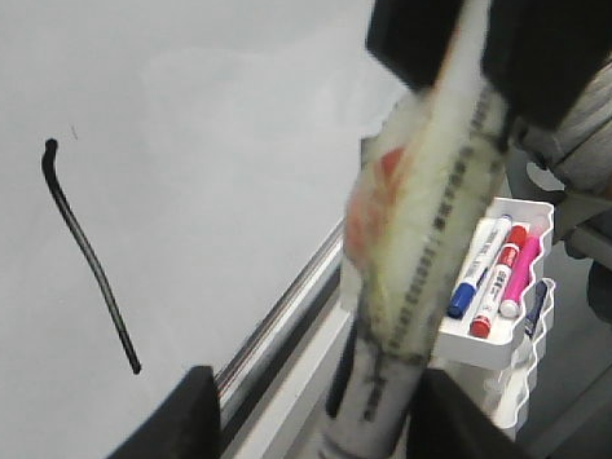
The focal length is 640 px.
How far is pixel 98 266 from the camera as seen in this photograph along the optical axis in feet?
0.705

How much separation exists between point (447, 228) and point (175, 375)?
179 millimetres

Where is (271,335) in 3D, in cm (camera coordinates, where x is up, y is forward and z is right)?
(-5.1, 30.8, -1.7)

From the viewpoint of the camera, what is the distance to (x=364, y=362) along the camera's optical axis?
0.351ft

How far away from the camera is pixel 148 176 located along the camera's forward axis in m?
0.232

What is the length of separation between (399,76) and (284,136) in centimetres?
20.3

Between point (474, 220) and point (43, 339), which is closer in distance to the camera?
point (474, 220)

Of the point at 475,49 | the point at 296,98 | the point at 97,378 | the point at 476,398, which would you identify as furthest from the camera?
the point at 476,398

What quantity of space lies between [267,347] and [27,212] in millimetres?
144

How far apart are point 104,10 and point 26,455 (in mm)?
141

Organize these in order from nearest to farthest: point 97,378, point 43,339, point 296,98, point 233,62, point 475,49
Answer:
point 475,49 → point 43,339 → point 97,378 → point 233,62 → point 296,98

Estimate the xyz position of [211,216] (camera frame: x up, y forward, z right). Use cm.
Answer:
(0.5, 26.5, -3.9)

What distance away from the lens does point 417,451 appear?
0.105 metres

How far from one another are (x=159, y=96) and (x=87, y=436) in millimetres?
121

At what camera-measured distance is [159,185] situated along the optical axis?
0.779 feet

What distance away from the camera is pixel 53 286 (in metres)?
0.200

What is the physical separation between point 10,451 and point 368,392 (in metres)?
0.134

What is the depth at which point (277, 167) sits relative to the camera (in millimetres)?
307

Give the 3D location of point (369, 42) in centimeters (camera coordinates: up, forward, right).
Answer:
(3.2, 10.8, 1.1)

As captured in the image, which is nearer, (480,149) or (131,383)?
(480,149)

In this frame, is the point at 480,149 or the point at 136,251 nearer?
the point at 480,149

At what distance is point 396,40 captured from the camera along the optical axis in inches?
4.12

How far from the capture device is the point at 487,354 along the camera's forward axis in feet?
1.511
